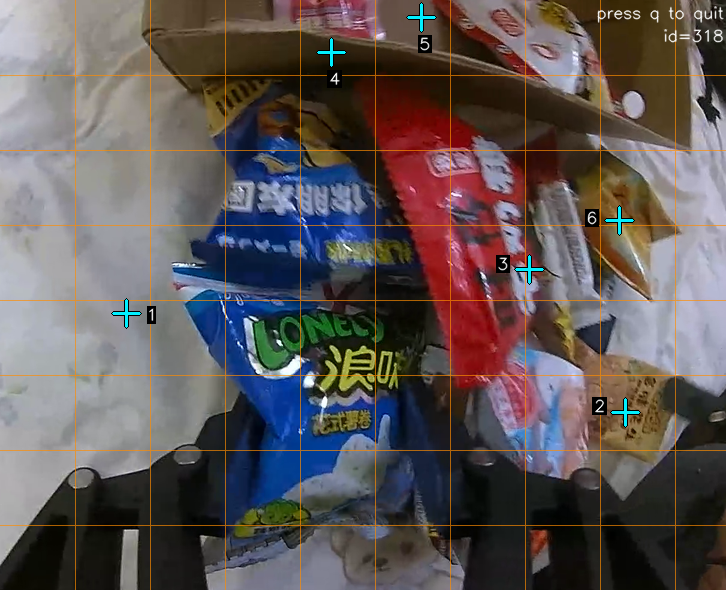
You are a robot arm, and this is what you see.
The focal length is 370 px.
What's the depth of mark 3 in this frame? 5.0 inches.
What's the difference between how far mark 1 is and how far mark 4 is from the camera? 1.4 inches.
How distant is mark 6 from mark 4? 6.8 inches.
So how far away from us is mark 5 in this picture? 6.5 inches.
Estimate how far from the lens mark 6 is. 6.6 inches.
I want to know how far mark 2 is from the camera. 7.1 inches.
